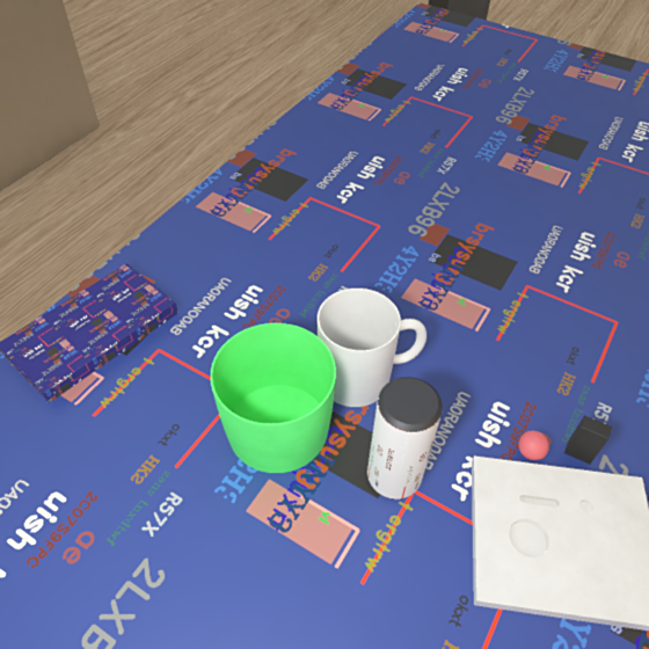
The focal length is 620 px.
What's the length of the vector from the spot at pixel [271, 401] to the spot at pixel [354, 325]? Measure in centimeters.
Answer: 12.1
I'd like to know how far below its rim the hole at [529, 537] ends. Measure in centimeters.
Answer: 0.8
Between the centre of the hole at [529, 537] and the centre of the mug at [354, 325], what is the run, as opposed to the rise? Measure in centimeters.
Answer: 23.8
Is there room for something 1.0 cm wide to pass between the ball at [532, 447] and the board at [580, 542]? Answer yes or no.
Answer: No
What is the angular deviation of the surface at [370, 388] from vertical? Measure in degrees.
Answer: 1
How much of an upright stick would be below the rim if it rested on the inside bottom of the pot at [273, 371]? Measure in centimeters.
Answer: 9.7
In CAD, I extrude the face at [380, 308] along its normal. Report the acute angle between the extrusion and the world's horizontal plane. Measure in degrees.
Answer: 0
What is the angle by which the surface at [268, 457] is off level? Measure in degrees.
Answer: 86
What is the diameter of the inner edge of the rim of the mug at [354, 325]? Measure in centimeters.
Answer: 7.9
